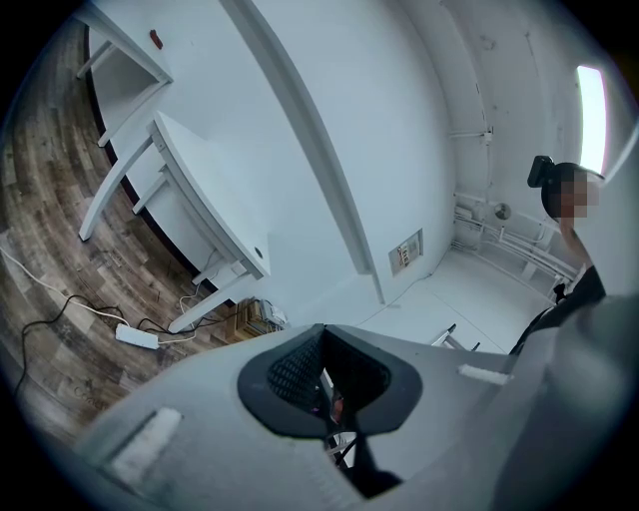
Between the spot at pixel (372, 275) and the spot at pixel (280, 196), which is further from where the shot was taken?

The spot at pixel (372, 275) is farther.

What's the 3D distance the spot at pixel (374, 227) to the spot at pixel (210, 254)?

They're about 136 centimeters apart.

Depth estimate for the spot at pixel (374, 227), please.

Estimated at 127 centimeters.

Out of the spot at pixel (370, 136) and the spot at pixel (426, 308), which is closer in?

Pretty sure it's the spot at pixel (370, 136).

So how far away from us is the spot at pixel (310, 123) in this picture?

About 89 centimeters from the camera.

